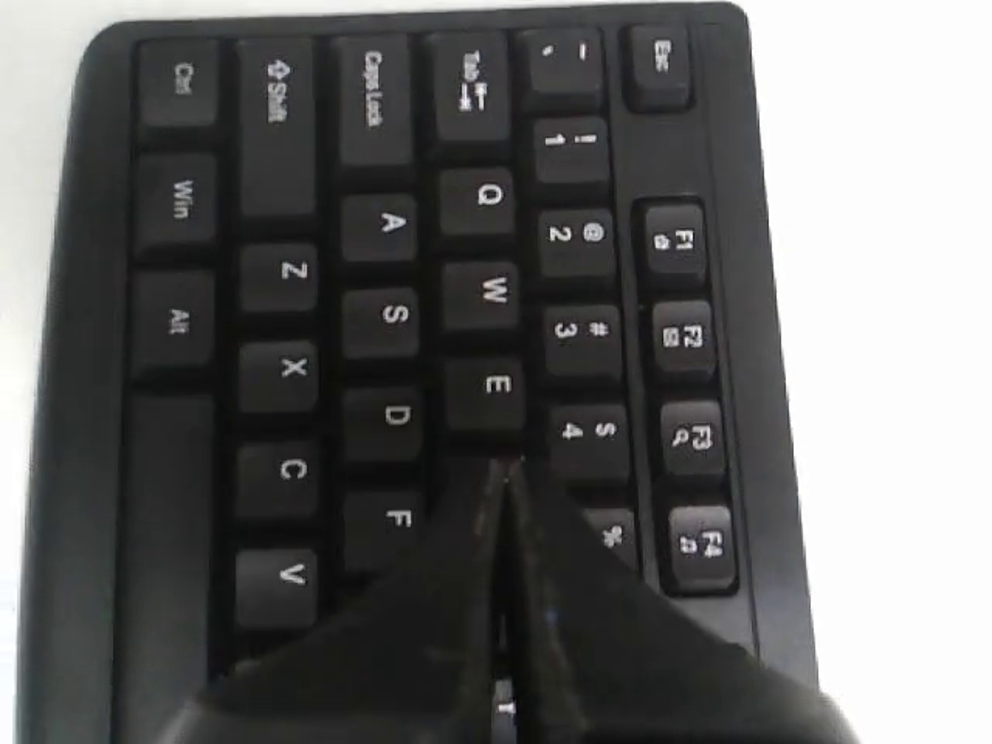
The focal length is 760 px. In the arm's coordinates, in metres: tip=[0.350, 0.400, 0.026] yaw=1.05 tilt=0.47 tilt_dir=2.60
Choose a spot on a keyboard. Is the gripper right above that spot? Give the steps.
Keyboard: at (369, 251)
Where the gripper would land: (499, 538)
Gap right in the image ≈ -0.026 m
Gap up in the image ≈ 0.053 m
Image right, in the arm's axes = (cos(yaw), sin(yaw)) = (cos(1.05), sin(1.05)) = (0.498, 0.867)
Image up, in the arm's axes = (-sin(yaw), cos(yaw)) = (-0.867, 0.498)
Move = gap right × image right + gap up × image up = -0.026 × (0.498, 0.867) + 0.053 × (-0.867, 0.498) = (-0.059, 0.004) m
Target = tip + move = (0.350, 0.400) + (-0.059, 0.004) = (0.291, 0.404) m
Distance to move = √((-0.059)² + 0.004²) = 0.059 m
Lined up (within 0.02 m)? 0.059 ≥ 0.02, so no
